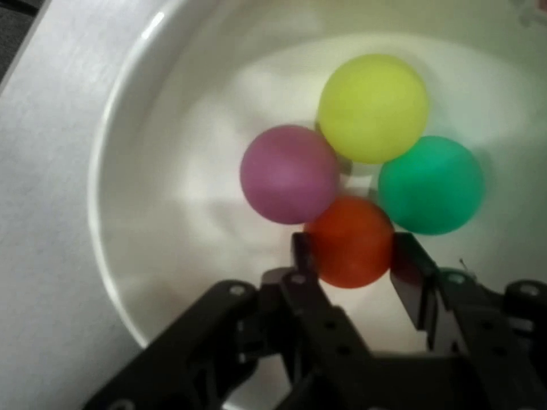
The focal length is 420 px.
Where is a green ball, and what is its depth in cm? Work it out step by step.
Position in the image: (432, 184)
Edges: (390, 218), (475, 158)
Apparent span = sqrt((475 - 390)^2 + (218 - 158)^2) = 104 px
Physical span: about 4.0 cm
Distance from the camera = focal length * physical span / apparent span = 420 * 4.0 / 104 = 16.2 cm
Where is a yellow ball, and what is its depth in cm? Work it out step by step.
Position in the image: (374, 108)
Edges: (334, 148), (413, 69)
Apparent span = sqrt((413 - 334)^2 + (148 - 69)^2) = 112 px
Physical span: about 4.0 cm
Distance from the camera = focal length * physical span / apparent span = 420 * 4.0 / 112 = 15.0 cm
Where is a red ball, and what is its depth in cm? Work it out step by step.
Position in the image: (354, 244)
Edges: (322, 213), (381, 277)
Apparent span = sqrt((381 - 322)^2 + (277 - 213)^2) = 87 px
Physical span: about 3.5 cm
Distance from the camera = focal length * physical span / apparent span = 420 * 3.5 / 87 = 16.9 cm
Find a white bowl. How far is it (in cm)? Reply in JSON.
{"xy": [156, 182], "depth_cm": 16.3}
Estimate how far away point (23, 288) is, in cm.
23.1
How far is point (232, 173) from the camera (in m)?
0.189
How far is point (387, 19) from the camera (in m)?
0.146
